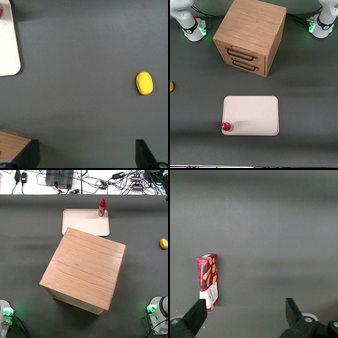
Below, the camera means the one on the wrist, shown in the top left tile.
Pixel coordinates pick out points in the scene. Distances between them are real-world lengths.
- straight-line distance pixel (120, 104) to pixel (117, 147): 6.8 inches
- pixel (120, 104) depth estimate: 23.2 inches
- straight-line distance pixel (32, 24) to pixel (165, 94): 20.8 inches
